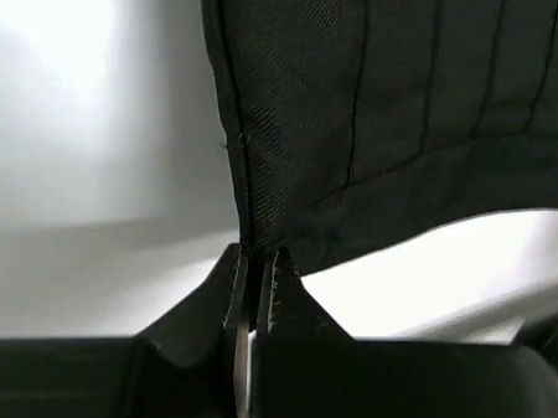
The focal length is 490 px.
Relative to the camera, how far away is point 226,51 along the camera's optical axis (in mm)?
137

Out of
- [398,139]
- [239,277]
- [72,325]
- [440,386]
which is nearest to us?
[440,386]

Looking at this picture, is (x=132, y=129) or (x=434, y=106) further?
(x=434, y=106)

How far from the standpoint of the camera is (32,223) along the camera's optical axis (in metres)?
0.147

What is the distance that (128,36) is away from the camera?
136 millimetres

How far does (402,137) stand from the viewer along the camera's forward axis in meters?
0.205

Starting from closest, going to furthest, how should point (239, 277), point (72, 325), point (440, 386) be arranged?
1. point (440, 386)
2. point (239, 277)
3. point (72, 325)

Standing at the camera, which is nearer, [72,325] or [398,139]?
[72,325]

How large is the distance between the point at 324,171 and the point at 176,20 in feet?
0.243

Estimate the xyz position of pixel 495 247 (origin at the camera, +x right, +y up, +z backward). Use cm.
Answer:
(15.7, -2.8, -35.3)

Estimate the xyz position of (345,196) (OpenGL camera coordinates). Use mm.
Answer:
(27, 5, -195)

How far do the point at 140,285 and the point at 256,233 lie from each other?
5.2 cm

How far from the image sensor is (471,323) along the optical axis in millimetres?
410

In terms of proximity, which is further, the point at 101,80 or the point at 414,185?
the point at 414,185

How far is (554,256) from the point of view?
1.451 ft

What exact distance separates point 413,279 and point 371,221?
0.111m

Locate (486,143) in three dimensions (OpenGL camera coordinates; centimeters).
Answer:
(10.3, 3.3, -24.0)

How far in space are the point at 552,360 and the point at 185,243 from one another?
1.570ft

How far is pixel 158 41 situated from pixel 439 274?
249 mm

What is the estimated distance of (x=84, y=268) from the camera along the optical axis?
0.165 metres

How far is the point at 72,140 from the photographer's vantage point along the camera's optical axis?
14.1 cm

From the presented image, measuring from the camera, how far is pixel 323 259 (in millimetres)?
207

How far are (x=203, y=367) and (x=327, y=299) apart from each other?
0.208 meters
